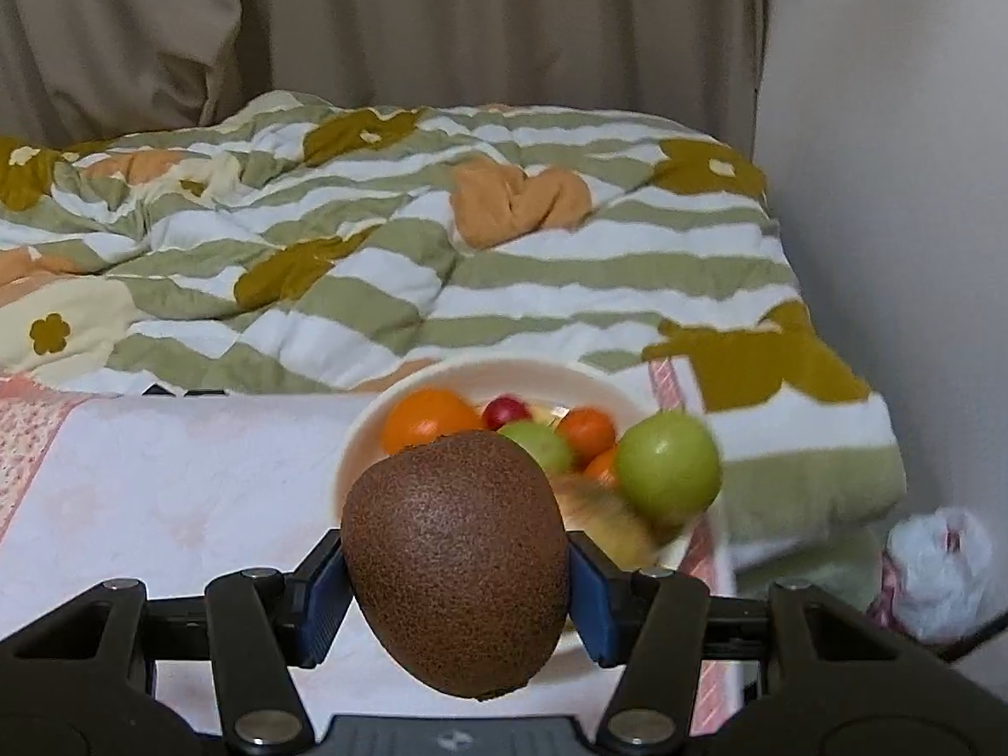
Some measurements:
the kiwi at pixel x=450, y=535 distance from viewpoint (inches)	4.7
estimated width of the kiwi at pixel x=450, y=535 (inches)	1.8
